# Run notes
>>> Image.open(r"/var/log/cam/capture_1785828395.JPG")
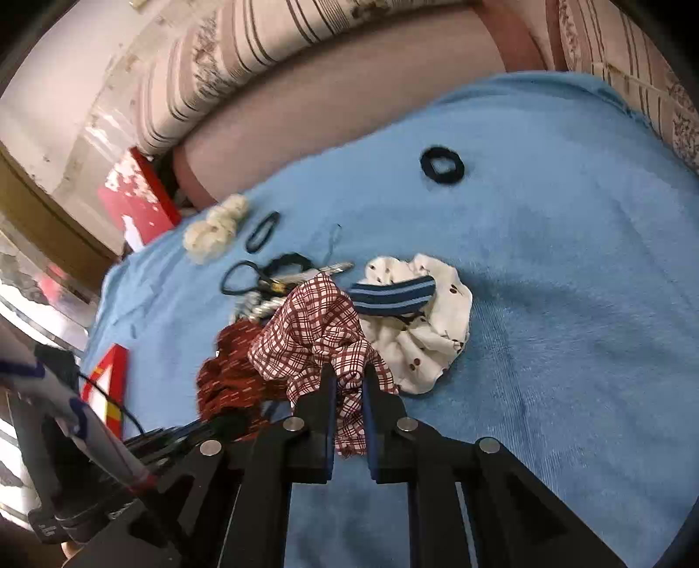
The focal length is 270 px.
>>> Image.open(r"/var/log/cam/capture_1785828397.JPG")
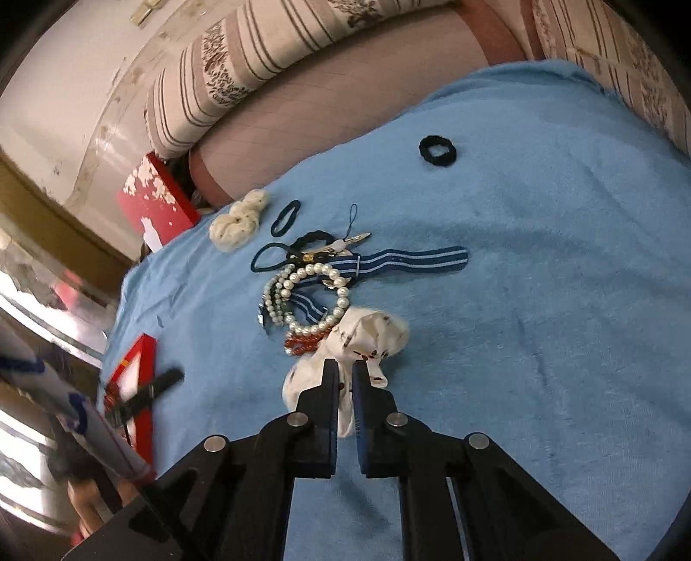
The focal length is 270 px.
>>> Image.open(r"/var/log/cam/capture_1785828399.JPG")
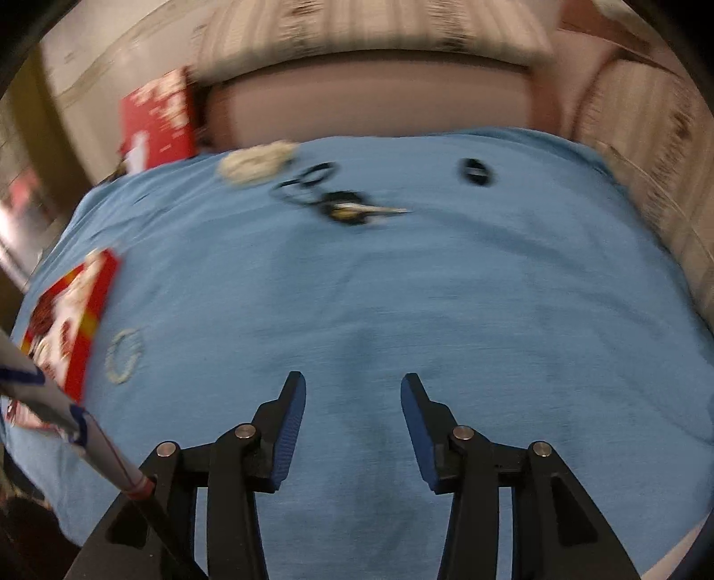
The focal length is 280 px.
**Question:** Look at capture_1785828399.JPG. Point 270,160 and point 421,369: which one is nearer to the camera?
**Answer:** Point 421,369

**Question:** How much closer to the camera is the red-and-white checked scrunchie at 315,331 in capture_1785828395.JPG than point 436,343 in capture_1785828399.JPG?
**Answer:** 2.4 inches

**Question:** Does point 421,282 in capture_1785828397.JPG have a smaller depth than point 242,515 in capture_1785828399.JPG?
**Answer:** No

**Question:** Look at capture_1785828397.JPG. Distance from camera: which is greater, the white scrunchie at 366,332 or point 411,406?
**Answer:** Point 411,406

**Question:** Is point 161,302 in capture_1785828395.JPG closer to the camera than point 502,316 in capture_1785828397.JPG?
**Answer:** No

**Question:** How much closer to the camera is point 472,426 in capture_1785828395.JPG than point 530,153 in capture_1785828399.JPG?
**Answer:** 9.3 inches

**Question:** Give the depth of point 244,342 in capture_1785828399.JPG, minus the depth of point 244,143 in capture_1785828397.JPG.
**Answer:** -9.9 inches

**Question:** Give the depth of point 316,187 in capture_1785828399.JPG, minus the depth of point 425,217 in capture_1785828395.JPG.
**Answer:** 4.8 inches

